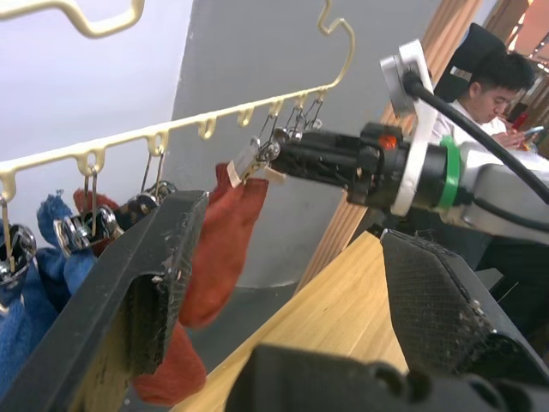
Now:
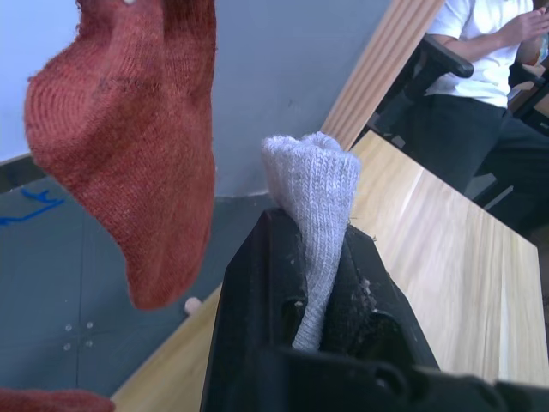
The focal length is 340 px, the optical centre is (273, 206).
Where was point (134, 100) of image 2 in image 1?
moved
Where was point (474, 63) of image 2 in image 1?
hidden
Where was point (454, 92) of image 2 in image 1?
hidden
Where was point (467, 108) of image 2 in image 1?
hidden
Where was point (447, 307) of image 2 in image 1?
hidden
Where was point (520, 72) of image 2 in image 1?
hidden
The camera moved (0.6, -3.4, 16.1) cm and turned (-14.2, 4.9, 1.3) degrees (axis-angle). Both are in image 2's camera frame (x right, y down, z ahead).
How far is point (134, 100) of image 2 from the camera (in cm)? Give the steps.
Match in image 1: it moved, so can't triangulate
Depth ≈ 6.5 cm
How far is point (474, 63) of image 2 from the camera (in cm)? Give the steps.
Match in image 1: hidden, so can't triangulate
Depth ≈ 98.0 cm
